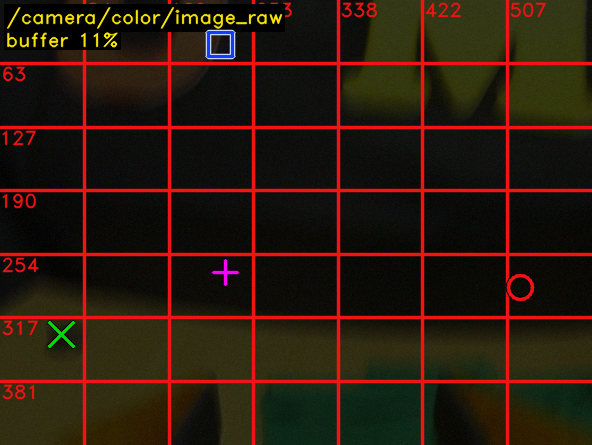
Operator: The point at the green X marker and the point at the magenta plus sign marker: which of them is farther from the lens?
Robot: the point at the magenta plus sign marker
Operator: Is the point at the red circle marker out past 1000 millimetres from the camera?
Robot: nope
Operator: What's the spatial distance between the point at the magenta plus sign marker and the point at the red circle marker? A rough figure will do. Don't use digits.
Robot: four hundred fourteen millimetres
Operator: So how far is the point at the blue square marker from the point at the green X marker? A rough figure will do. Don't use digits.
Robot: four hundred seventy-three millimetres
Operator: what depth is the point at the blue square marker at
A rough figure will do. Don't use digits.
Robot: five hundred forty-eight millimetres
